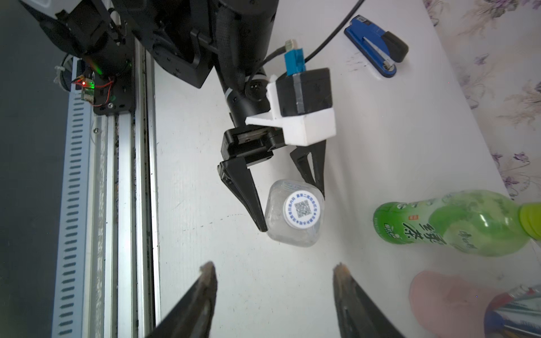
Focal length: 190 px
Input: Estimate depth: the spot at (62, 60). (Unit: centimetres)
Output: 39.0
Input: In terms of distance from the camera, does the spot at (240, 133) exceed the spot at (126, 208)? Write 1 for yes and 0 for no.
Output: 0
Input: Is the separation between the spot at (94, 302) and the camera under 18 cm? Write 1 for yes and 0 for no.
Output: 0
